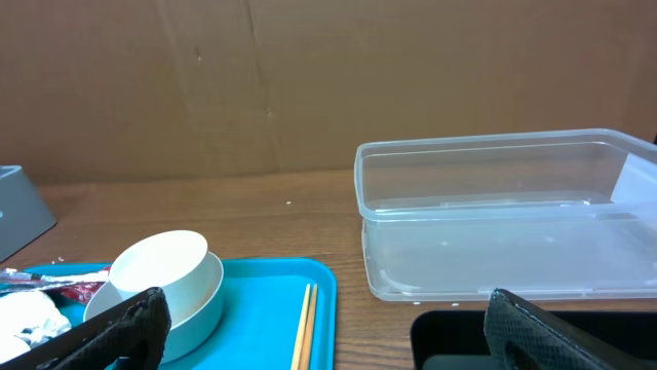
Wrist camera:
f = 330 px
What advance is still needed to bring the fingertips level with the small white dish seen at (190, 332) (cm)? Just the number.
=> 13.2
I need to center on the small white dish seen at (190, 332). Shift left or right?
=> left
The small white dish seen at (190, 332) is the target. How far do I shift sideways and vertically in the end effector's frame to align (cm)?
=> left 11.6; down 16.2
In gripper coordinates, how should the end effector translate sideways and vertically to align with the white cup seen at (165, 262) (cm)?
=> left 13.9; down 11.0
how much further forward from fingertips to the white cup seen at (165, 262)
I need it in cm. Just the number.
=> 16.0
